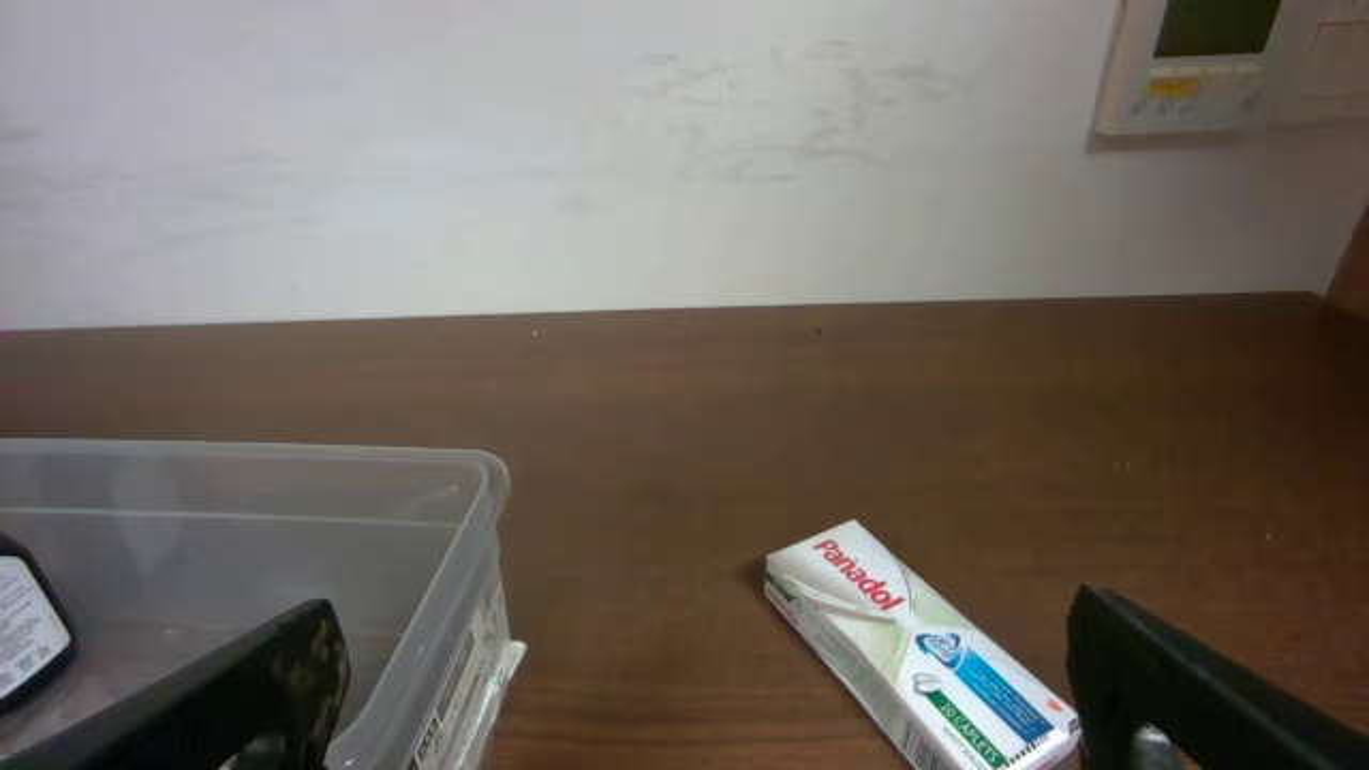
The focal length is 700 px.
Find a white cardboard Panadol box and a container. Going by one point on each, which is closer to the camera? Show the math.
White cardboard Panadol box: pixel (963, 709), depth ≈ 23.7 cm
Container: pixel (187, 535), depth ≈ 28.9 cm
Comparison: 23.7 < 28.9
Closer: white cardboard Panadol box
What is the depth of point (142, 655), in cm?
30.5
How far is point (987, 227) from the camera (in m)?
0.590
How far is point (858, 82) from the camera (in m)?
0.533
